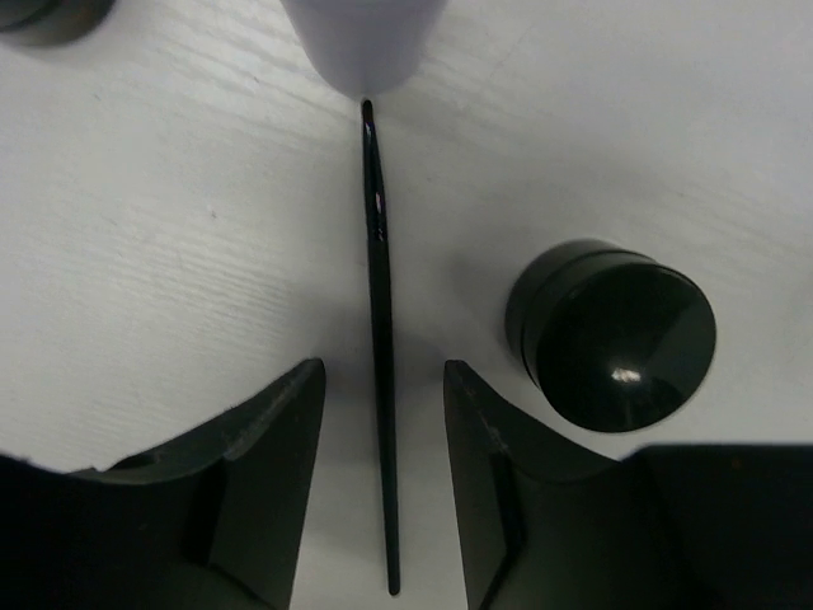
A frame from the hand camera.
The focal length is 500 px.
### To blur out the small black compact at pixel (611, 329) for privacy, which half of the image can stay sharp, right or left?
Left

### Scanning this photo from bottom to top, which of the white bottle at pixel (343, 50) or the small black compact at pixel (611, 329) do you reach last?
The white bottle

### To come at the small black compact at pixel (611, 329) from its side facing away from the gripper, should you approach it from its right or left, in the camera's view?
Right

